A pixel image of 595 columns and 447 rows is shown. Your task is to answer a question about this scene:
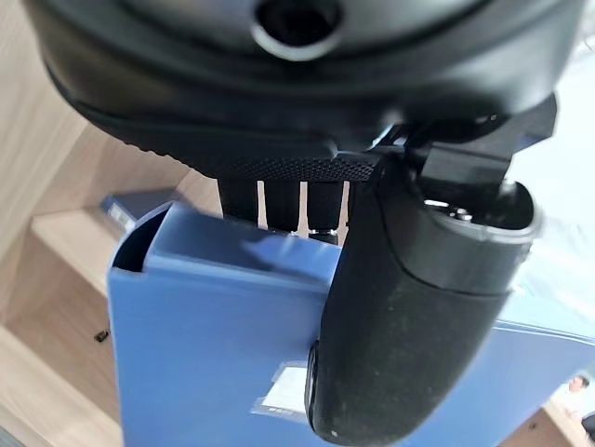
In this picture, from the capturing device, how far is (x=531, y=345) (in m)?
0.137

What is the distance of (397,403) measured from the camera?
0.081m

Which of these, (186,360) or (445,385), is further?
(186,360)

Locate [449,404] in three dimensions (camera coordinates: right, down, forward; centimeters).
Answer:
(8.2, 10.1, 16.6)

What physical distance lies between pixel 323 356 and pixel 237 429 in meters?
0.103

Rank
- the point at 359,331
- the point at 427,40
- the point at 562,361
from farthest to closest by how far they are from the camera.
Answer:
1. the point at 562,361
2. the point at 359,331
3. the point at 427,40

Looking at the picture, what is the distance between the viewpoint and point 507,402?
0.547 feet

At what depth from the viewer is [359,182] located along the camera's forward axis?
9.4 cm

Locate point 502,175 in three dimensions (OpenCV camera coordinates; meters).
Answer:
(0.038, -0.012, 0.056)

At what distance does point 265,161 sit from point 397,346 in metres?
0.061

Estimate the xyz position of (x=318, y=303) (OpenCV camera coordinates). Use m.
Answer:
(0.003, 0.024, 0.100)

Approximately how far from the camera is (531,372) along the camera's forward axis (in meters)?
0.150

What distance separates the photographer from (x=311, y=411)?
10.0cm

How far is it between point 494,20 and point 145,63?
0.052 metres

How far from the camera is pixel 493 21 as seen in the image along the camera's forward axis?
0.127ft

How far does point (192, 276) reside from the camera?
0.314ft

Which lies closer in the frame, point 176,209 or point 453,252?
point 453,252

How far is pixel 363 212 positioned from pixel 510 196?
31mm

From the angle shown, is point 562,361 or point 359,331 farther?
point 562,361

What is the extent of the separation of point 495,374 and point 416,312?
12.6 centimetres

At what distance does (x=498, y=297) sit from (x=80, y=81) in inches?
3.70

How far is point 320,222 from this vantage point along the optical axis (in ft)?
0.462

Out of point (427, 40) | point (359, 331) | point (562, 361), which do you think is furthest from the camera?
point (562, 361)
